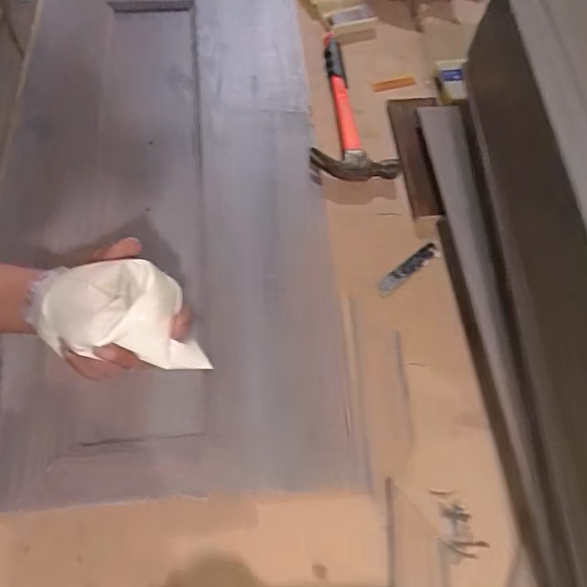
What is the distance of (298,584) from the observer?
1.351 ft

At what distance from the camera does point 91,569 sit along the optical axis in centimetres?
40.6

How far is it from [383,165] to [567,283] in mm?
233

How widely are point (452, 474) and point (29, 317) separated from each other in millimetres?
384

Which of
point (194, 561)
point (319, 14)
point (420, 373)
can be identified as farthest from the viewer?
point (319, 14)

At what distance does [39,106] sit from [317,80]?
1.196ft

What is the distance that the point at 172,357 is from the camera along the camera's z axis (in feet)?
1.13

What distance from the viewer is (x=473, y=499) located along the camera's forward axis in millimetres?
454

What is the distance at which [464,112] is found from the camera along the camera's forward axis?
58.9cm

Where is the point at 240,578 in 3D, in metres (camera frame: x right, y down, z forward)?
(-0.043, 0.230, 0.409)

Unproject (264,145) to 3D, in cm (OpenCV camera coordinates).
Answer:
(-3.6, -18.1, 58.8)

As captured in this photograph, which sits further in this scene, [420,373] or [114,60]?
[114,60]

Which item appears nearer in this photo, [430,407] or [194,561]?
[194,561]

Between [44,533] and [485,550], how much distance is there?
0.37 m

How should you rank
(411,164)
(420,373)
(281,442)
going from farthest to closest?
(411,164), (420,373), (281,442)

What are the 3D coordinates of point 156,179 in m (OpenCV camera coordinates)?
(-0.161, -0.134, 0.559)

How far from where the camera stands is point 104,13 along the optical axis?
0.65 metres

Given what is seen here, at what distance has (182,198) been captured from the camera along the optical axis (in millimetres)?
553

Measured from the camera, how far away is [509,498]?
46.1cm

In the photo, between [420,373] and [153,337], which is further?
[420,373]

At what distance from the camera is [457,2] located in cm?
71.7

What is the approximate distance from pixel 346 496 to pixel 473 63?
46.9 cm

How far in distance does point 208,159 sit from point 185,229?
0.340 ft
